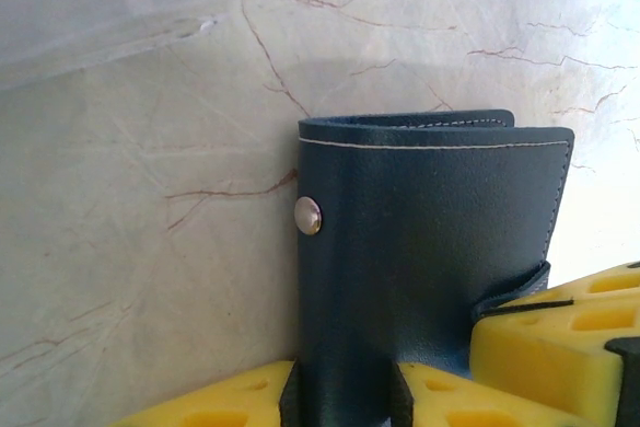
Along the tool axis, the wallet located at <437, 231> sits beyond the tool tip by 7 millimeters.
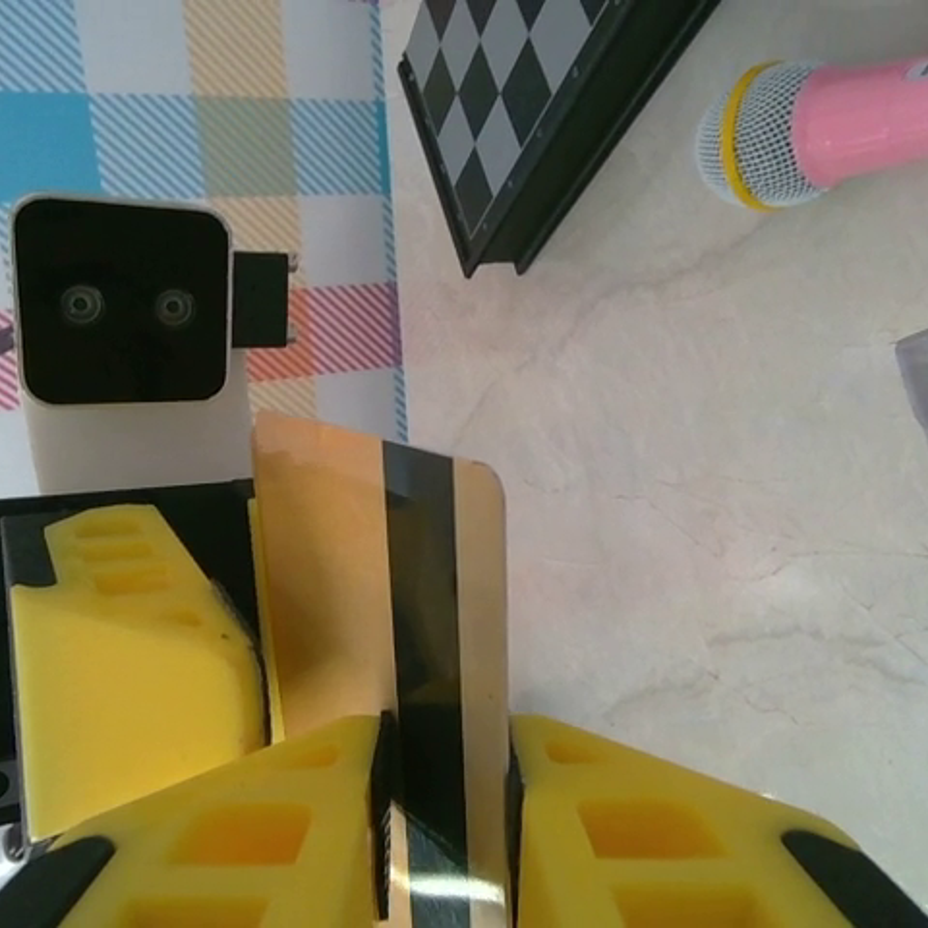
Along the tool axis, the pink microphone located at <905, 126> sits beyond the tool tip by 186 millimeters.
